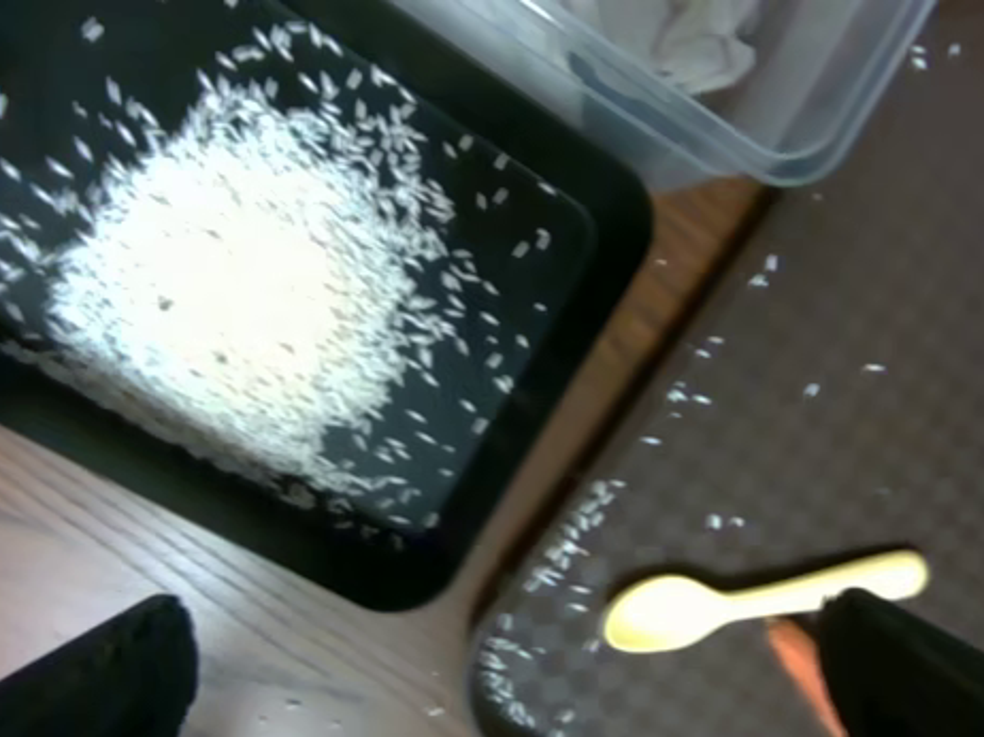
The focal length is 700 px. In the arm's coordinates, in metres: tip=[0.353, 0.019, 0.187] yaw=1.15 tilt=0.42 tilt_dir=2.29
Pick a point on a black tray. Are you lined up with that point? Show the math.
Black tray: at (11, 43)
Going straight down, the gripper lands at: (412, 432)
Gap right in the image ≈ -0.143 m
Gap up in the image ≈ 0.144 m
Image right, in the arm's axes = (cos(yaw), sin(yaw)) = (cos(1.15), sin(1.15)) = (0.408, 0.913)
Image up, in the arm's axes = (-sin(yaw), cos(yaw)) = (-0.913, 0.408)
Move = gap right · image right + gap up · image up = -0.143 · (0.408, 0.913) + 0.144 · (-0.913, 0.408) = (-0.190, -0.072) m
New position = tip + move = (0.353, 0.019) + (-0.190, -0.072) = (0.163, -0.053) m
Length of the move = √((-0.190)² + (-0.072)²) = 0.203 m
Lined up (within 0.02 m)? 0.203 ≥ 0.02, so no
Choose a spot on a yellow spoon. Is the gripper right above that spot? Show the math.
Yellow spoon: at (669, 610)
Going straight down, the gripper lands at: (412, 432)
Gap right in the image ≈ 0.112 m
Gap up in the image ≈ -0.081 m
Image right, in the arm's axes = (cos(yaw), sin(yaw)) = (cos(1.15), sin(1.15)) = (0.408, 0.913)
Image up, in the arm's axes = (-sin(yaw), cos(yaw)) = (-0.913, 0.408)
Move = gap right · image right + gap up · image up = 0.112 · (0.408, 0.913) + (-0.081) · (-0.913, 0.408) = (0.120, 0.069) m
New position = tip + move = (0.353, 0.019) + (0.120, 0.069) = (0.473, 0.088) m
Length of the move = √(0.120² + 0.069²) = 0.138 m
Lined up (within 0.02 m)? 0.138 ≥ 0.02, so no
